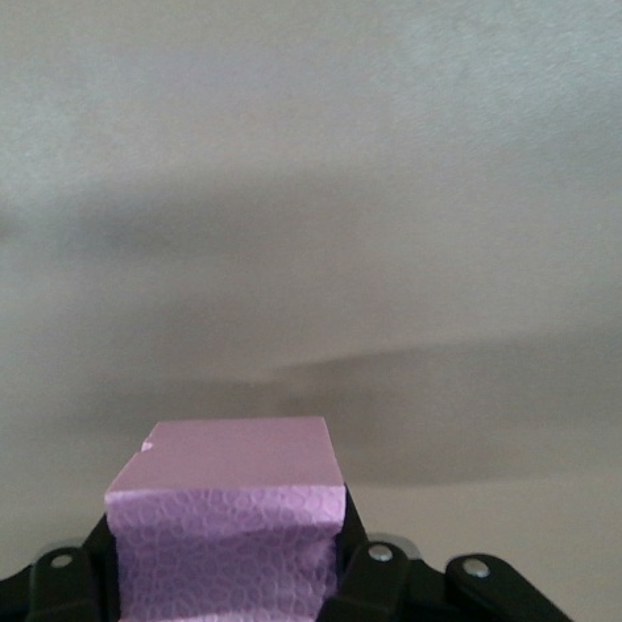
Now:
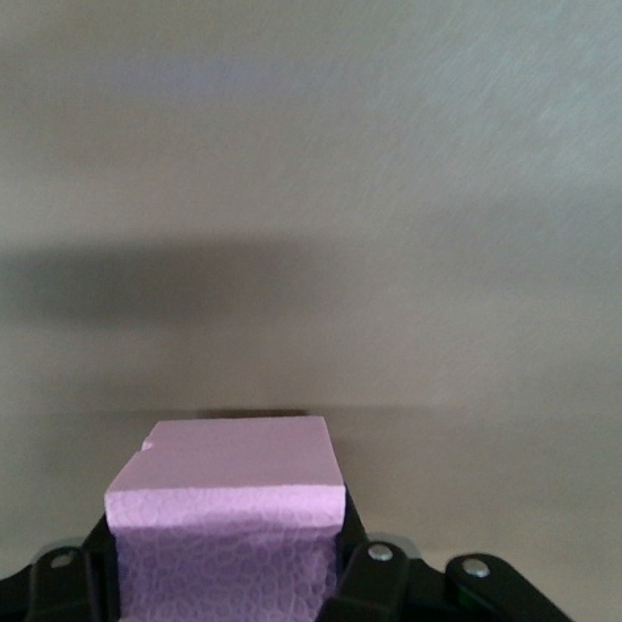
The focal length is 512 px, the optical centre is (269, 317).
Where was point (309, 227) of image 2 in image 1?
[19, 456]
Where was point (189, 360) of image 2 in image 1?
out of view
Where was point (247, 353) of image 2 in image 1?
[3, 525]
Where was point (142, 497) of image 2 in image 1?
moved
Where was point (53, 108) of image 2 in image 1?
out of view
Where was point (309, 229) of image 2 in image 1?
[20, 457]
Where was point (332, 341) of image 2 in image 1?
[51, 519]
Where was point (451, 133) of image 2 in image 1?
[85, 408]
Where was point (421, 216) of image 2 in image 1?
[81, 452]
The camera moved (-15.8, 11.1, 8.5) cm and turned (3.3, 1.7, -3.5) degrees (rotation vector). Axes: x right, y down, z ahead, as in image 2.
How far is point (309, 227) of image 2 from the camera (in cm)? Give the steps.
Match in image 1: (19, 456)
Lens distortion: small
Corrected for the turn = (19, 456) rotated by (-3.3, -1.7, 3.5) degrees = (-14, 474)
Disparity in x = -14 - 309 = -323 px
Pixels from centre = -14 - 269 = -283 px
Depth = (focal length * move right - pixels from centre * move ahead) / disparity = (512 * (-15.8) - (-283) * 8.5) / (-323) = (-8089.6 - (-2405.5)) / (-323) = -5684.1 / (-323) = 17.6 cm
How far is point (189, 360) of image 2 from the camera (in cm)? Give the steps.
Match in image 1: out of view, so can't triangulate
Estimated depth ≈ 19.2 cm
